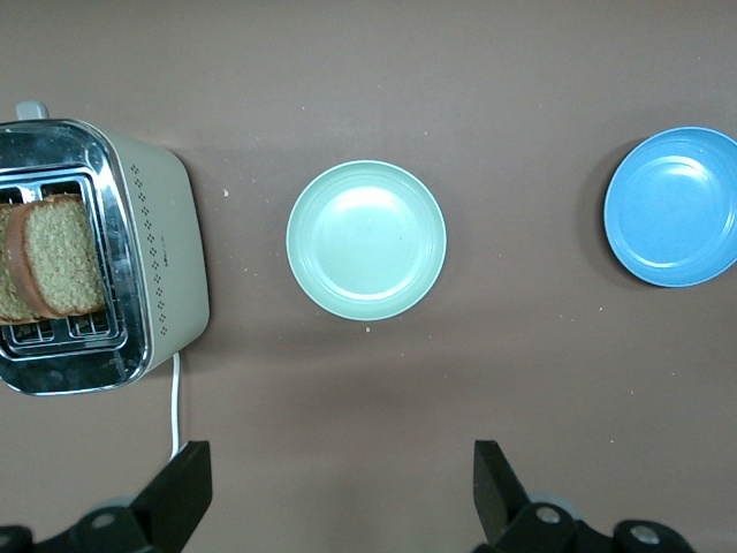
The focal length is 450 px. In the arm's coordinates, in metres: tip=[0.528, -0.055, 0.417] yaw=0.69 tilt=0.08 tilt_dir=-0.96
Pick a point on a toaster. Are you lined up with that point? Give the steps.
Toaster: pixel (131, 183)
Going straight down, the gripper lands at: (366, 275)
Offset right in the picture ≈ -0.214 m
Offset up in the picture ≈ 0.113 m
Picture right, in the arm's axes = (cos(yaw), sin(yaw)) = (cos(0.69), sin(0.69)) = (0.771, 0.637)
Picture up, in the arm's axes = (-sin(yaw), cos(yaw)) = (-0.637, 0.771)
Move = offset right * picture right + offset up * picture up = -0.214 * (0.771, 0.637) + 0.113 * (-0.637, 0.771) = (-0.237, -0.049) m
New position = tip + move = (0.528, -0.055) + (-0.237, -0.049) = (0.291, -0.104) m
Length of the move = sqrt((-0.237)^2 + (-0.049)^2) = 0.242 m
Lined up (within 0.02 m)? 0.242 >= 0.02, so no
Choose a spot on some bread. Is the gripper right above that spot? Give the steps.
Bread: pixel (50, 247)
Going straight down, the gripper lands at: (366, 275)
Offset right in the picture ≈ -0.264 m
Offset up in the picture ≈ 0.059 m
Picture right, in the arm's axes = (cos(yaw), sin(yaw)) = (cos(0.69), sin(0.69)) = (0.771, 0.637)
Picture up, in the arm's axes = (-sin(yaw), cos(yaw)) = (-0.637, 0.771)
Move = offset right * picture right + offset up * picture up = -0.264 * (0.771, 0.637) + 0.059 * (-0.637, 0.771) = (-0.241, -0.123) m
New position = tip + move = (0.528, -0.055) + (-0.241, -0.123) = (0.287, -0.178) m
Length of the move = sqrt((-0.241)^2 + (-0.123)^2) = 0.271 m
Lined up (within 0.02 m)? 0.271 >= 0.02, so no
